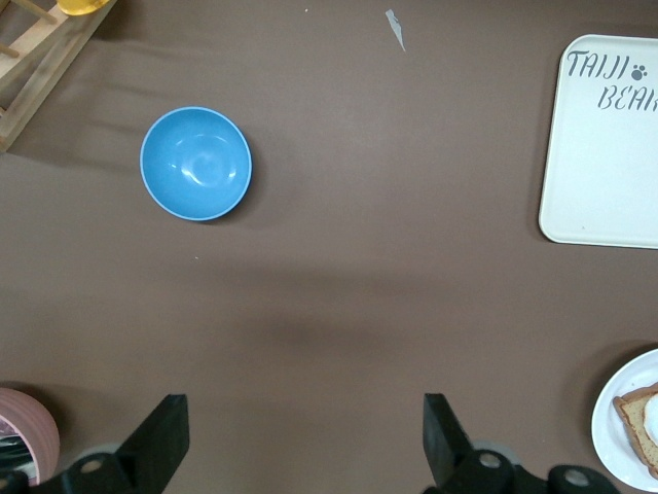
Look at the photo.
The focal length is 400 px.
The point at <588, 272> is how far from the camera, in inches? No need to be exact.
22
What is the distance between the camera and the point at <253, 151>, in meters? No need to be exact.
0.53
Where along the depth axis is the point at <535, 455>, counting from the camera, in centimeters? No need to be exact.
59
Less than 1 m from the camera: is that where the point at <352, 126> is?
Yes
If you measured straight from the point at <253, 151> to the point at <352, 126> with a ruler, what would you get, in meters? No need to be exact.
0.13
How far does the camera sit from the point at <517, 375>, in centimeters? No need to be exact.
57
